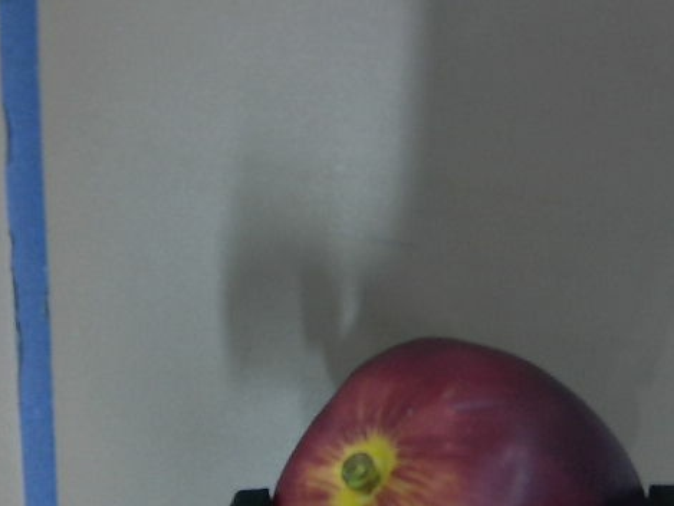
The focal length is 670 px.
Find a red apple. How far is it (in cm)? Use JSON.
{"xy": [453, 480], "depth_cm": 12.2}
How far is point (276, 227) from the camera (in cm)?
17.1
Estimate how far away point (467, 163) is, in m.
0.166
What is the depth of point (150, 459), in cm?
18.9
